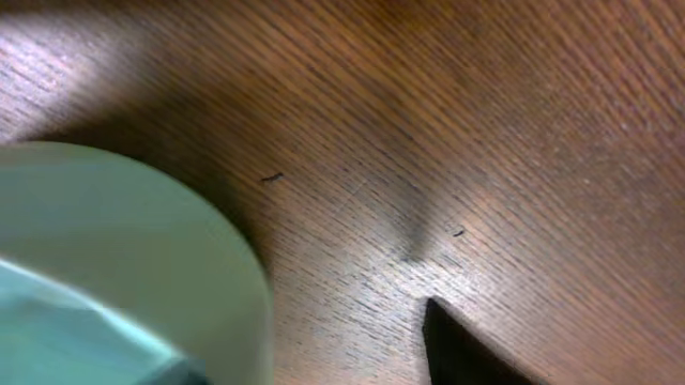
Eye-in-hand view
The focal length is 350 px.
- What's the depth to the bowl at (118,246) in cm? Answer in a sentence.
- The distance between the lens and the bowl at (118,246) is 6.8 centimetres.
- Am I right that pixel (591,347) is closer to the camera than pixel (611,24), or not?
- No.
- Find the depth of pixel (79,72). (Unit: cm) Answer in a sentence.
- The camera sees pixel (79,72) at a depth of 8.0 centimetres.
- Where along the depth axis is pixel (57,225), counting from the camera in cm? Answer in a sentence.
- In camera coordinates, pixel (57,225) has a depth of 6.3 centimetres.
